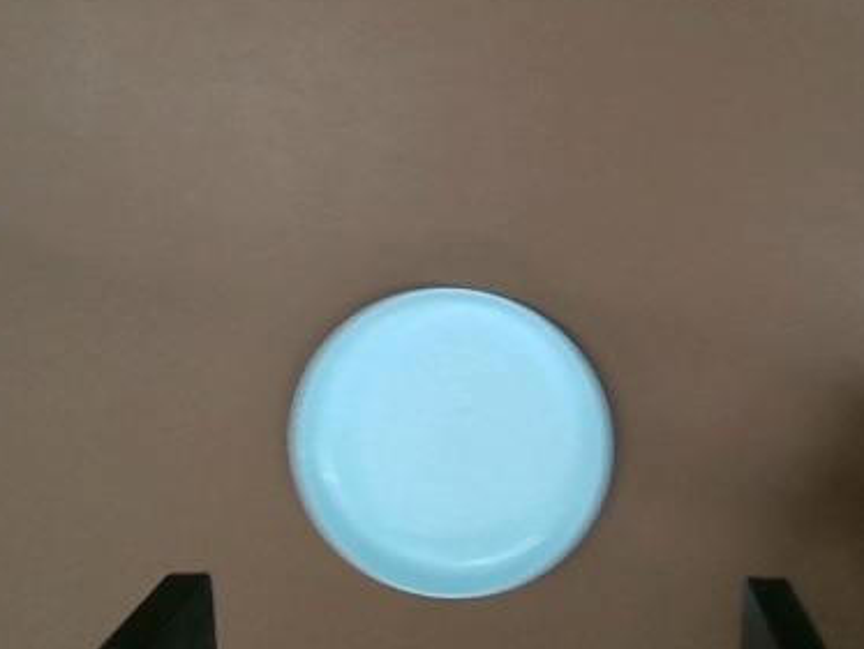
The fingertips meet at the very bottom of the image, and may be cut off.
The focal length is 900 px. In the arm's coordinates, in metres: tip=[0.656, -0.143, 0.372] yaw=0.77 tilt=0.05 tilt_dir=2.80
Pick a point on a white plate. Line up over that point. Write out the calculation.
White plate: at (451, 430)
Spot straight below the gripper: (531, 367)
Offset right in the picture ~ -0.049 m
Offset up in the picture ~ -0.038 m
Picture right, in the arm's axes = (cos(yaw), sin(yaw)) = (cos(0.77), sin(0.77)) = (0.718, 0.696)
Picture up, in the arm's axes = (-sin(yaw), cos(yaw)) = (-0.696, 0.718)
Move = offset right * picture right + offset up * picture up = -0.049 * (0.718, 0.696) + (-0.038) * (-0.696, 0.718) = (-0.009, -0.061) m
New position = tip + move = (0.656, -0.143) + (-0.009, -0.061) = (0.647, -0.204) m
Length of the move = sqrt((-0.009)**2 + (-0.061)**2) = 0.062 m
Lined up to begin with (within 0.02 m)? 0.062 >= 0.02, so no
